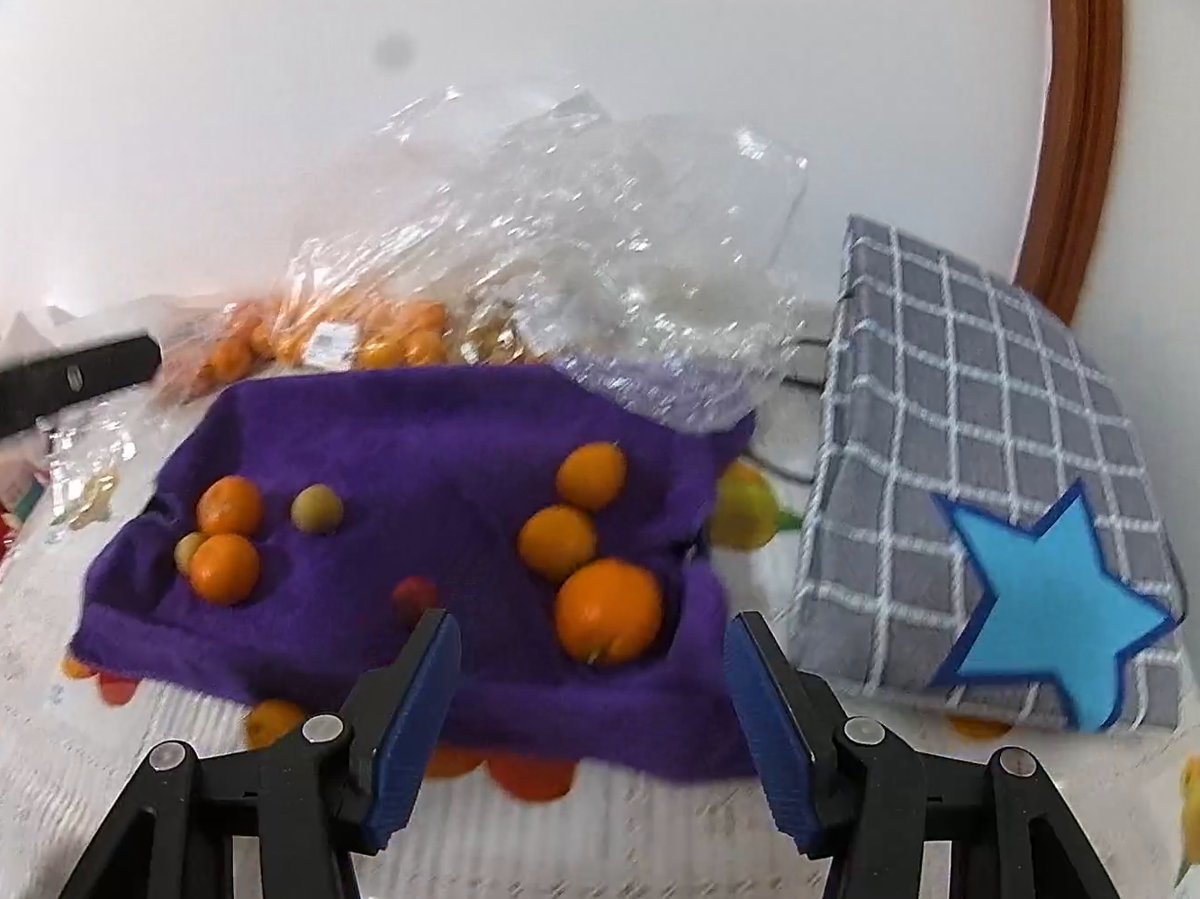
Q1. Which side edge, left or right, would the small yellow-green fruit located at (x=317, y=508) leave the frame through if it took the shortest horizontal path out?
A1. Left.

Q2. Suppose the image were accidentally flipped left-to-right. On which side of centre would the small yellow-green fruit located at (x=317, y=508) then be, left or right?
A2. Right.

